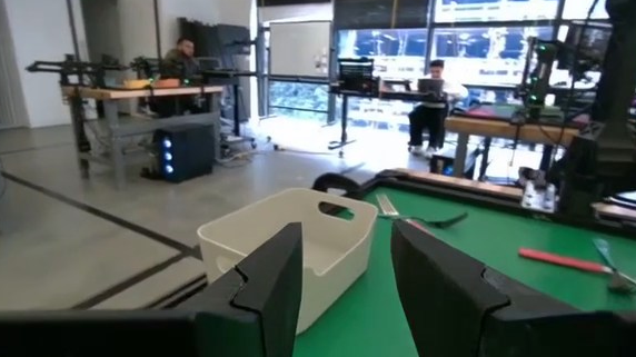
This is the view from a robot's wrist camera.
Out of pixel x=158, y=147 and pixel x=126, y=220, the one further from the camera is pixel x=158, y=147.
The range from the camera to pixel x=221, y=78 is 4.40 m.
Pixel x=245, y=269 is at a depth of 0.07 m.
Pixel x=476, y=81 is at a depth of 4.27 m.
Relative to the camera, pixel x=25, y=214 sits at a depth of 2.66 m.
